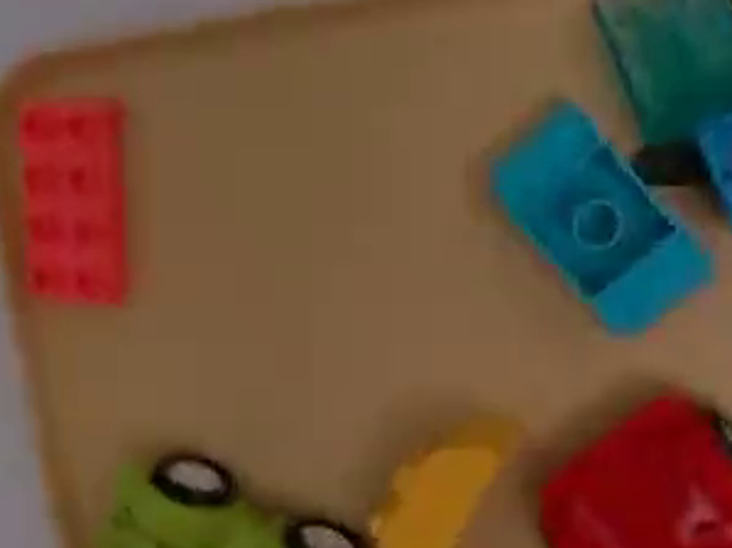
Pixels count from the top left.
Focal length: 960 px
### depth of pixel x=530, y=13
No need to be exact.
About 28 cm.

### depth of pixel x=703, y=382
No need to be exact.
About 27 cm.

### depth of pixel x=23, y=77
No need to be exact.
About 32 cm.

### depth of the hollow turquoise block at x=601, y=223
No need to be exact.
About 26 cm.

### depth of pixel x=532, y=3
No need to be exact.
About 27 cm.

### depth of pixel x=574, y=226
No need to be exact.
About 26 cm.

